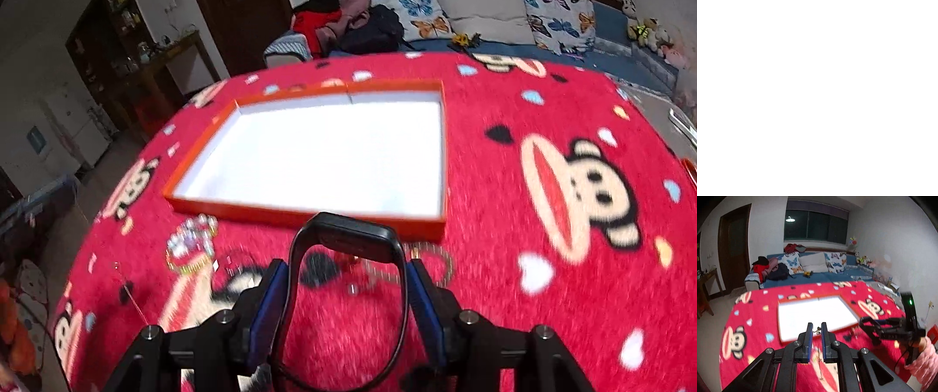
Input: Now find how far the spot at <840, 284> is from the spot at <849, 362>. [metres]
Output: approx. 0.59 meters
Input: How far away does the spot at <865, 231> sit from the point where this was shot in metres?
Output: approx. 1.78 meters
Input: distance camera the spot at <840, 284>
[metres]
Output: approx. 0.61 meters
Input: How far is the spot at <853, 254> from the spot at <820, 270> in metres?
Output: approx. 1.38 meters
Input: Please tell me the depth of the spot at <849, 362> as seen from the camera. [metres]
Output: approx. 0.05 meters
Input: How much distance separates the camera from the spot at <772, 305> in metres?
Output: approx. 0.39 meters
